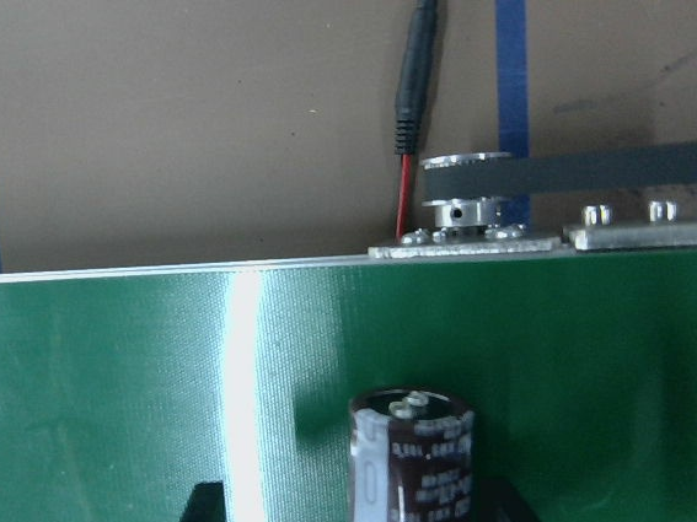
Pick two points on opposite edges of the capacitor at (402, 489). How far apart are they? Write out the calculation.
Real size ≈ 3.0 cm
Edge pixels: (349, 489), (472, 489)
Size in pixels = 472 − 349 = 123 px
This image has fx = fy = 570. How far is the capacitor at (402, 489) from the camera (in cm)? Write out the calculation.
Depth = focal length × real size / size in pixels = 570 × 3.0 / 123 = 13.9 cm
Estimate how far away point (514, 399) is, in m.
0.150
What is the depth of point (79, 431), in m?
0.194
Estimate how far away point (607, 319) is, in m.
0.140
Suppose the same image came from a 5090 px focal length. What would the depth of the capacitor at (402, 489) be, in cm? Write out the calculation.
Depth = focal length × real size / size in pixels = 5090 × 3.0 / 123 = 124.1 cm
